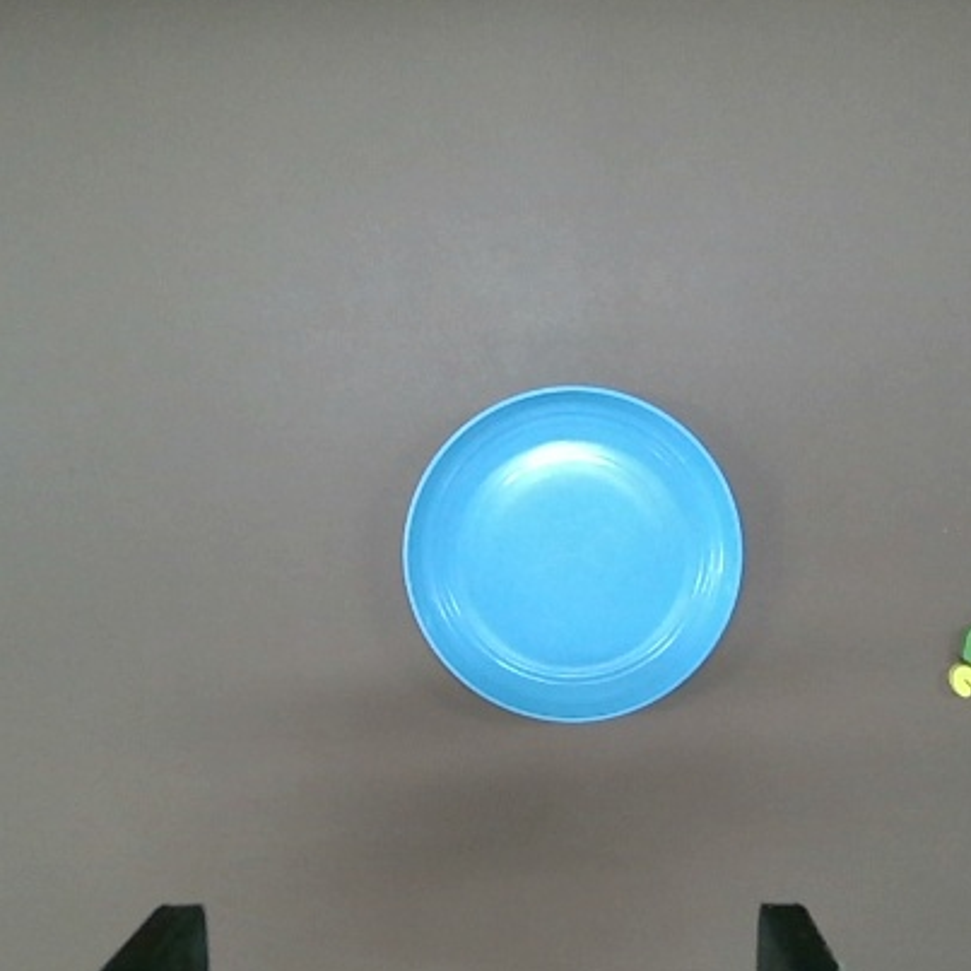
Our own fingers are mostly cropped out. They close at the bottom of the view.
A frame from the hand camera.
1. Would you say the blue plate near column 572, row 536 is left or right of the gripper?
Right, judging by the image.
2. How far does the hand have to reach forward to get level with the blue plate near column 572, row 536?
0.406 m.
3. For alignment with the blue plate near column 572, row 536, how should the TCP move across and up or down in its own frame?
It's 0.026 m right and 0.049 m up in the gripper's frame.
